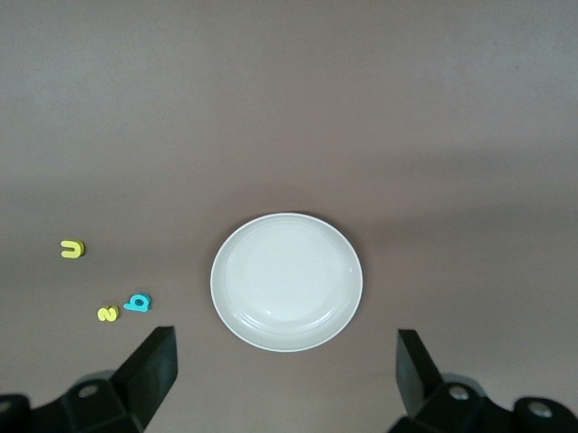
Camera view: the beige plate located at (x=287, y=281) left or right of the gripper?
Left
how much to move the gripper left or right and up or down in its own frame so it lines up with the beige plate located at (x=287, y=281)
Left: 0.9 inches and down: 3.6 inches
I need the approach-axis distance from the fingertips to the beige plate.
13.5 inches
